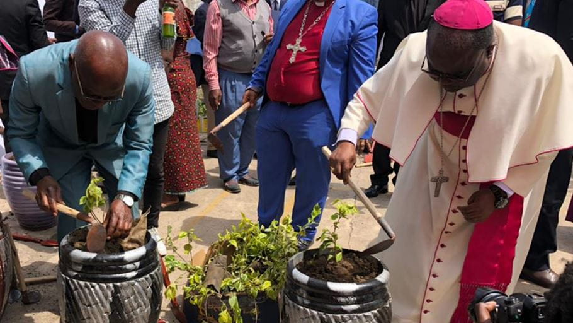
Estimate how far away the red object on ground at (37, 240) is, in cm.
434.4
